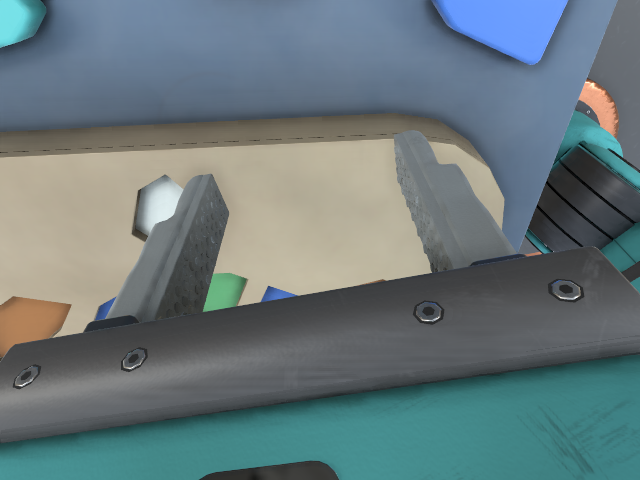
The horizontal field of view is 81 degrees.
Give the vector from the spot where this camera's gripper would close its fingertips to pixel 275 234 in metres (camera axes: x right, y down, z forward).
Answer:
(-0.020, 0.022, 0.065)

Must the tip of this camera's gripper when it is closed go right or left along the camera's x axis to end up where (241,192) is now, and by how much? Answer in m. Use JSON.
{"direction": "left", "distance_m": 0.035}

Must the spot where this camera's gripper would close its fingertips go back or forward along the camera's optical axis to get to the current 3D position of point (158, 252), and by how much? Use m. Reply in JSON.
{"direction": "back", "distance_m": 0.039}

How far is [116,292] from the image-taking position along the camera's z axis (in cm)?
24.2

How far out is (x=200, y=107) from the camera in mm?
200

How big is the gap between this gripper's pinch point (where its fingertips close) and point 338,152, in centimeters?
4.0

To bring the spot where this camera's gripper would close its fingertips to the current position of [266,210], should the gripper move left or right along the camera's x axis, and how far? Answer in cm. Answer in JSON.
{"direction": "left", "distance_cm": 2.4}

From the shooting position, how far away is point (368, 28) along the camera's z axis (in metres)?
0.179

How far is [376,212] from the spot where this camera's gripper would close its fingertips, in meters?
0.069

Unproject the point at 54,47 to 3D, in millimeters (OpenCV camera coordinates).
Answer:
(-127, -92, 180)

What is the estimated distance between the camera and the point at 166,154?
182mm

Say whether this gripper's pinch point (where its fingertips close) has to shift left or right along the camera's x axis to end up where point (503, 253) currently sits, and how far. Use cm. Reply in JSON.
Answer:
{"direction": "right", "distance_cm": 4.6}

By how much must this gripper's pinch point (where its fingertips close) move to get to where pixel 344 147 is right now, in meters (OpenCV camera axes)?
(0.017, -0.019, 0.032)

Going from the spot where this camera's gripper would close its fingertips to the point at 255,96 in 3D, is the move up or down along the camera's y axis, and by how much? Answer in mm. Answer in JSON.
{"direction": "up", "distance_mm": 50}

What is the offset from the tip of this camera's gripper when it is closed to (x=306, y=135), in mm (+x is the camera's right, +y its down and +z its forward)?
(-1, -26, 37)

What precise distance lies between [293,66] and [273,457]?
7.15 inches

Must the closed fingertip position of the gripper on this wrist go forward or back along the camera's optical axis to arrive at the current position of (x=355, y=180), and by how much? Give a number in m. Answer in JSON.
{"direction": "forward", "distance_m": 0.044}

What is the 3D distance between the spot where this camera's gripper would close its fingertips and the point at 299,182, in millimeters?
44

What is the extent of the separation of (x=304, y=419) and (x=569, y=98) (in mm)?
227

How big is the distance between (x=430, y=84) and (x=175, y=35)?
0.128 meters
